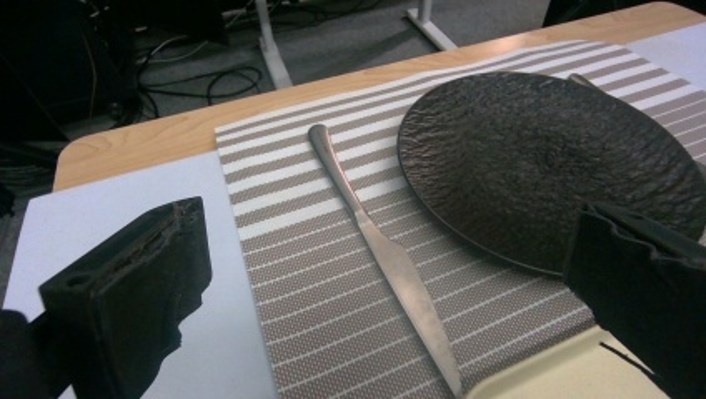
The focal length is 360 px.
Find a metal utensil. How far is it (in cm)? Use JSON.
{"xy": [395, 263], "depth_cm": 23.1}
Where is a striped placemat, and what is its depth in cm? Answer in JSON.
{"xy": [343, 344], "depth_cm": 20.0}
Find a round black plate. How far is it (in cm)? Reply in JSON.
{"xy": [523, 145], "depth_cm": 28.7}
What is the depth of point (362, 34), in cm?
172.9
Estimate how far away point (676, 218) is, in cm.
22.8
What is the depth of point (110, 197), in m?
0.275
